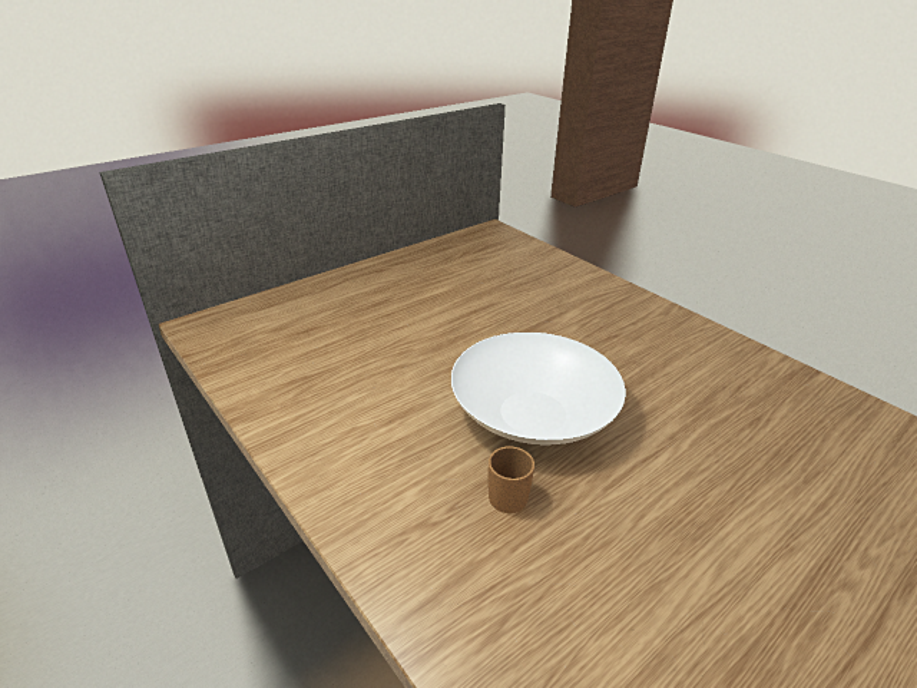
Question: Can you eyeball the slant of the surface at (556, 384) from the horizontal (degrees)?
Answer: 30

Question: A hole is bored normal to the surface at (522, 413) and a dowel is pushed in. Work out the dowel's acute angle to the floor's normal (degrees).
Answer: 0

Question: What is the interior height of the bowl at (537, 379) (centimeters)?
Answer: 6

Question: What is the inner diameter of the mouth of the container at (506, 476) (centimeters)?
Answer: 5

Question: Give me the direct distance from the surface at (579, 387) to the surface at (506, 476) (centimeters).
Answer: 22

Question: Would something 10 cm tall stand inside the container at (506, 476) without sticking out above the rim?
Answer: no

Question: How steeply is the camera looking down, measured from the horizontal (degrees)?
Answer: 34

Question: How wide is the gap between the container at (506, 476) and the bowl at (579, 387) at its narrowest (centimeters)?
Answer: 2

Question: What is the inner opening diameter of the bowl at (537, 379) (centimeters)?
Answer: 25

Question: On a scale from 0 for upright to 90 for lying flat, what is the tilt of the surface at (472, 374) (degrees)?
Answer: 49

